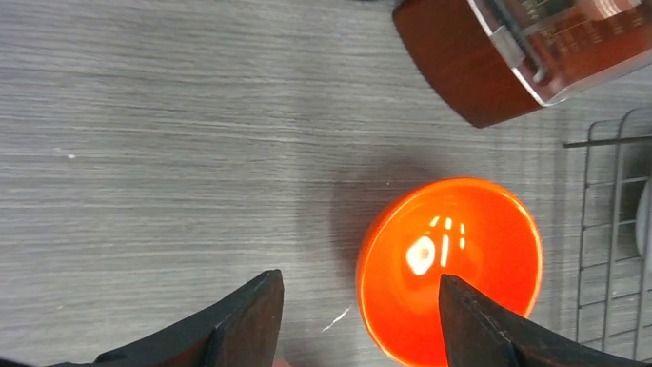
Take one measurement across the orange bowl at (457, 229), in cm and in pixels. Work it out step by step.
True span: about 10.9 cm
Edge pixels: (365, 325), (528, 213)
Apparent span = sqrt((528 - 365)^2 + (325 - 213)^2) = 198 px
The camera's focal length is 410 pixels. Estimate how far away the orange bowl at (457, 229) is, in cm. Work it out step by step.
Distance = focal length * true span / apparent span = 410 * 10.9 / 198 = 22.6 cm
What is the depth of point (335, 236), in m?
0.26
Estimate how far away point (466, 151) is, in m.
0.28
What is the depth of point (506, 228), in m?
0.24
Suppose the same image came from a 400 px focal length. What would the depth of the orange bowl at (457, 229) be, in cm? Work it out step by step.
Distance = focal length * true span / apparent span = 400 * 10.9 / 198 = 22.0 cm
